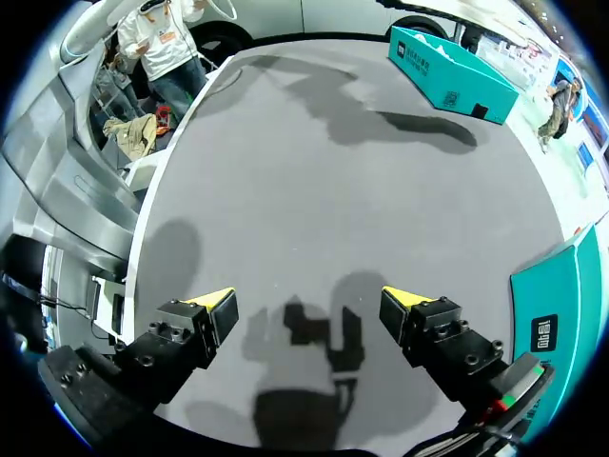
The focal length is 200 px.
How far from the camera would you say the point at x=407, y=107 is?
364 mm.
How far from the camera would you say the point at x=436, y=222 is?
243 mm.
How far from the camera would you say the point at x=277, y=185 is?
290 mm.
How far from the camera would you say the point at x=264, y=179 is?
296 mm.
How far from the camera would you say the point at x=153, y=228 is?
280 mm.
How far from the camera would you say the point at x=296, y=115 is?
362 mm.
